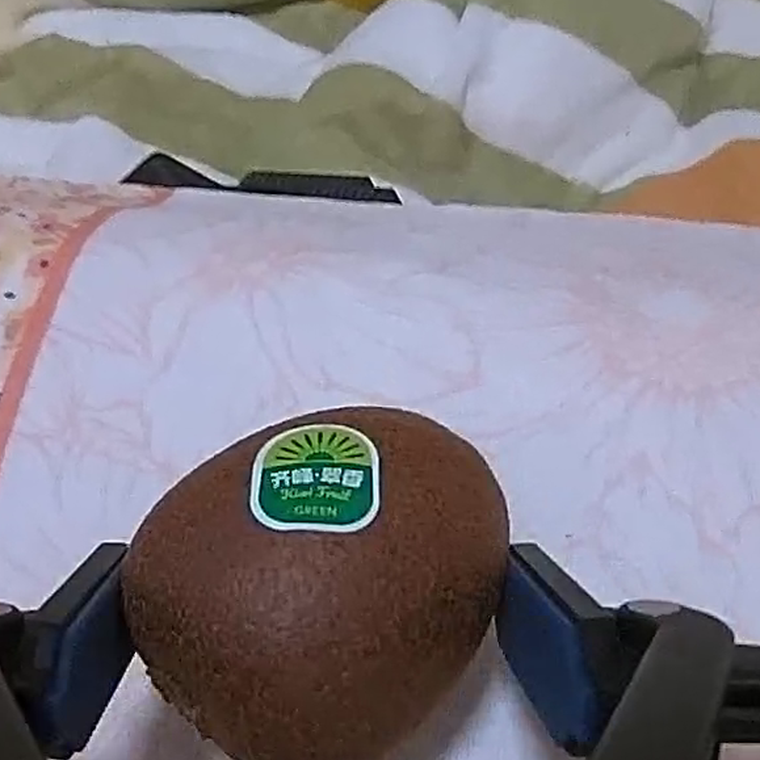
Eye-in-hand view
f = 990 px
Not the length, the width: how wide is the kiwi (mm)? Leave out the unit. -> 56
